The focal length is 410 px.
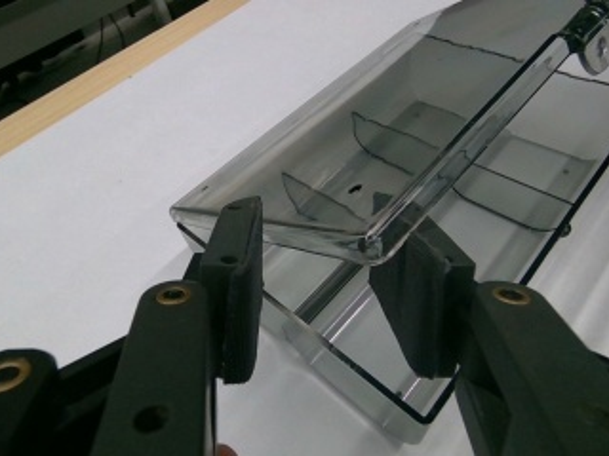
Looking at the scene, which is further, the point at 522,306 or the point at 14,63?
the point at 14,63

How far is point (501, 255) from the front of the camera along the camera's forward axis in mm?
197

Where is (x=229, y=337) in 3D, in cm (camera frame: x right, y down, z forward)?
(-1.4, 2.1, 7.9)

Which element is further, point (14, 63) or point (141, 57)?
point (14, 63)

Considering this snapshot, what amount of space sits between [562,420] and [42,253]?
0.850ft

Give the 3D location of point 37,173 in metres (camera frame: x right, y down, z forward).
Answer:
(-0.188, -0.038, 0.281)

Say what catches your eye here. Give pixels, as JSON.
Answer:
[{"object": "lid", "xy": [381, 143]}]

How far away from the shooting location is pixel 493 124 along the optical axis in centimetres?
12.1

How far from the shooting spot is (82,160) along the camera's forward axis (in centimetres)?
28.5

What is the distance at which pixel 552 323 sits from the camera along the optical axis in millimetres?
67

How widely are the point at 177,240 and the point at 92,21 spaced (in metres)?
1.550

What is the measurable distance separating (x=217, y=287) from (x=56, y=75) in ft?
6.529

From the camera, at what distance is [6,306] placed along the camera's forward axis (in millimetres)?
212

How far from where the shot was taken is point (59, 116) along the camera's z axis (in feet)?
1.201

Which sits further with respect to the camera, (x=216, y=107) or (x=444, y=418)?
(x=216, y=107)

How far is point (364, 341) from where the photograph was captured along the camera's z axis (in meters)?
0.178

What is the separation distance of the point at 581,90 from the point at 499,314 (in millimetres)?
192

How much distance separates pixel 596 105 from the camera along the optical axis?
0.687 feet
